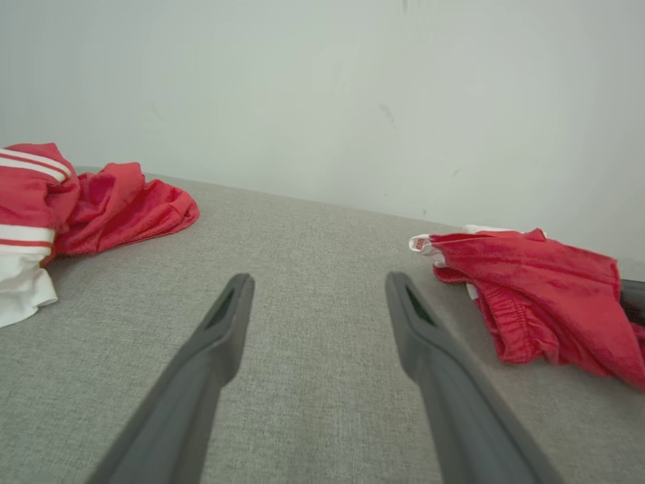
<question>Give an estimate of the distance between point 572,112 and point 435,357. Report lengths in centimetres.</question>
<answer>A string stretched from point 572,112 to point 435,357 would measure 70.7 cm.</answer>
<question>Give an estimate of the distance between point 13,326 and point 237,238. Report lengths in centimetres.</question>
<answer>A string stretched from point 13,326 to point 237,238 would measure 16.4 cm.</answer>
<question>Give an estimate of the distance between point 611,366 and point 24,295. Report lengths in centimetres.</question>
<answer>A string stretched from point 611,366 to point 24,295 would measure 35.9 cm.</answer>
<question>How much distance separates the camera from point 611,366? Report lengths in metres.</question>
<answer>The distance from the camera to point 611,366 is 0.206 m.</answer>
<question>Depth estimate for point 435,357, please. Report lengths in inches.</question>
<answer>The camera is separated from point 435,357 by 2.9 in.</answer>
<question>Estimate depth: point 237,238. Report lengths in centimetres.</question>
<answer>Relative to the camera, point 237,238 sits at a depth of 30.0 cm.</answer>
